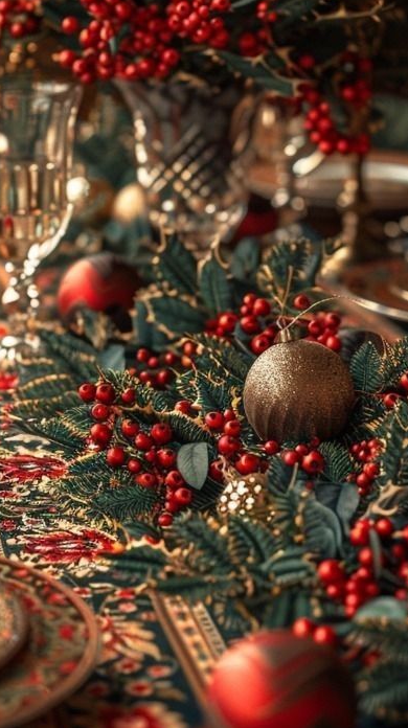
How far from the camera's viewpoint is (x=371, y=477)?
3.03 ft

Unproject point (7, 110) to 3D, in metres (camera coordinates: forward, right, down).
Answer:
(1.30, -0.17, -0.22)

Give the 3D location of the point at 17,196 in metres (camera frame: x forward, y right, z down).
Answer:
(1.31, -0.16, -0.14)

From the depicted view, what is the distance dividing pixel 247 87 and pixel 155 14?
5.2 inches

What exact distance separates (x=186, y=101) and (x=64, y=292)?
231 mm

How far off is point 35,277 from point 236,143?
237mm

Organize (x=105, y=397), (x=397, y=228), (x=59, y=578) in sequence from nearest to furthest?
(x=59, y=578), (x=105, y=397), (x=397, y=228)

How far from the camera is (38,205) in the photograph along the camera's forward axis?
1325 mm

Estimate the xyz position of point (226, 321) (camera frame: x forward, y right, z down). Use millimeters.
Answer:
(1160, 17, -32)

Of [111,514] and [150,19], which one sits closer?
[111,514]

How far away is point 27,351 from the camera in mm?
1324

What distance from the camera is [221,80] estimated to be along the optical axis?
56.7 inches

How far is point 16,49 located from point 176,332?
0.42 metres

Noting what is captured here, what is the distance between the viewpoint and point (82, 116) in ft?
5.79

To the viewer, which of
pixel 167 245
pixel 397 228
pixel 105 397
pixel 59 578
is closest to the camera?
pixel 59 578

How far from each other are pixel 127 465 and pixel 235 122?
56 cm

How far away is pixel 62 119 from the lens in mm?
1334

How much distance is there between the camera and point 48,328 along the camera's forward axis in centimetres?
136

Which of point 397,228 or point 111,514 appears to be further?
point 397,228

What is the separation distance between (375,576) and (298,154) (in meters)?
0.91

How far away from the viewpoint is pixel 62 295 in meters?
1.38

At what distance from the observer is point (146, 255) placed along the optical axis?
151cm
